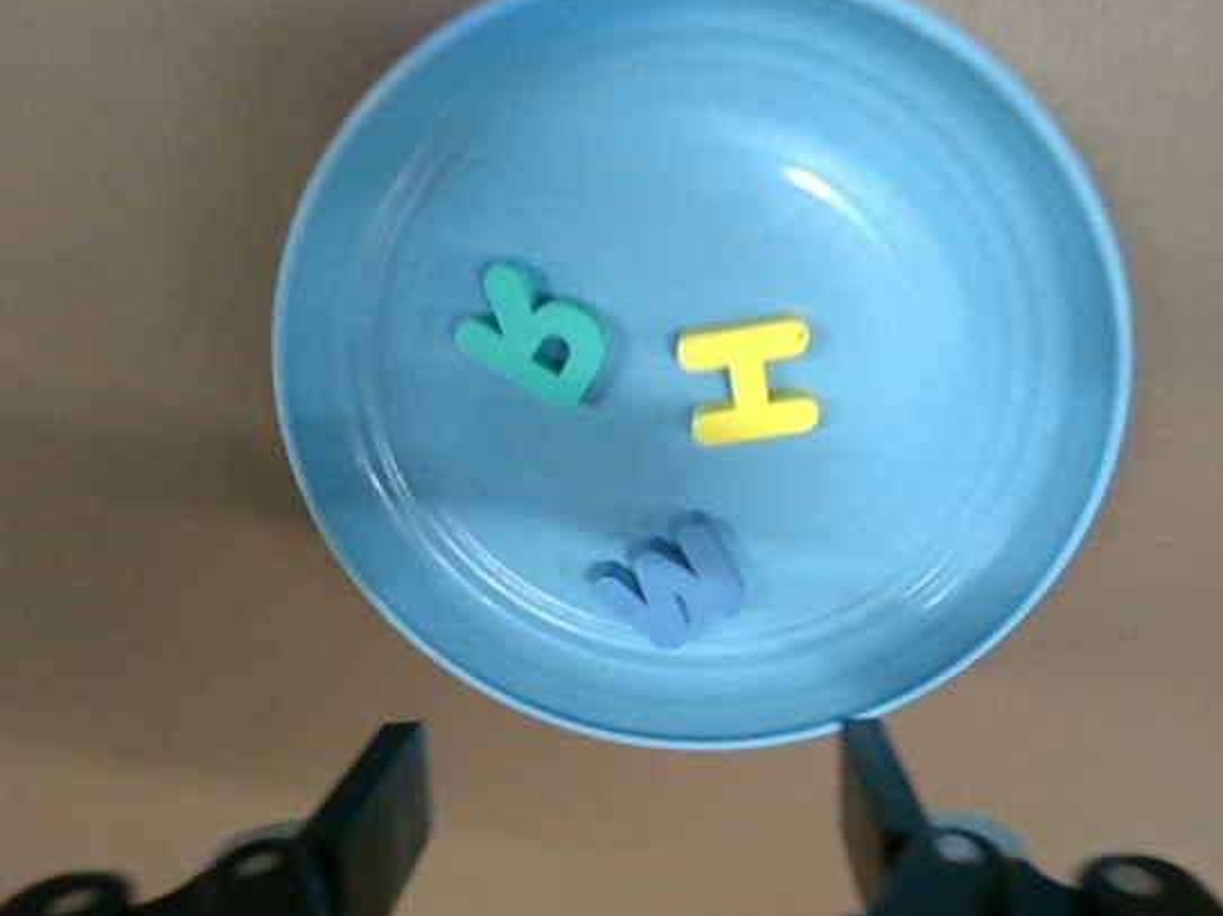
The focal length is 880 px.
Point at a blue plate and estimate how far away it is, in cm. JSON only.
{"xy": [698, 136], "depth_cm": 19.5}
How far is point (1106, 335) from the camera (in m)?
0.195
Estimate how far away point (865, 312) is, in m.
0.211
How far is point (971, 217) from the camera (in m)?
0.197
